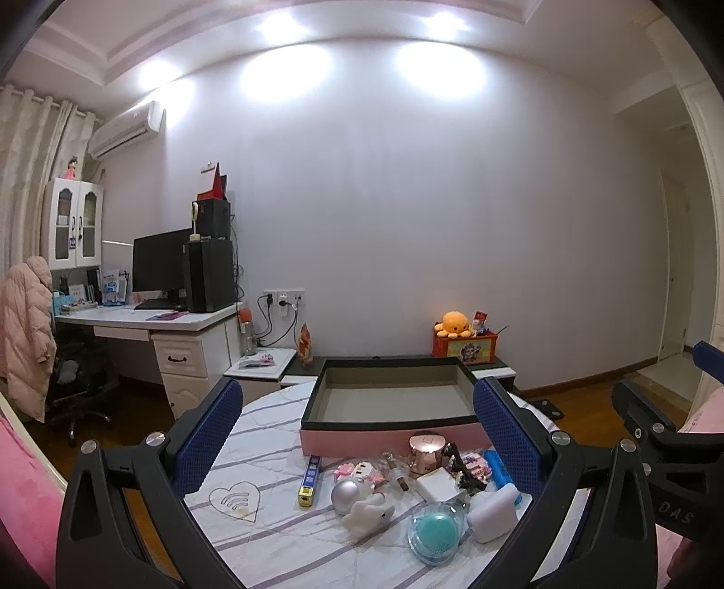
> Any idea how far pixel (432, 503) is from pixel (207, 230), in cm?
144.9 cm
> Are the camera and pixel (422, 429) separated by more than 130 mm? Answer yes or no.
yes
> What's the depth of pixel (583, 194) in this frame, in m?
1.422 m
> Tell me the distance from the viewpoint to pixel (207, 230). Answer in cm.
126.3 cm
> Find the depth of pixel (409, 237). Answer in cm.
152.2 cm
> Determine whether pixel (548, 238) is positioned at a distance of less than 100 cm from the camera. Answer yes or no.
no
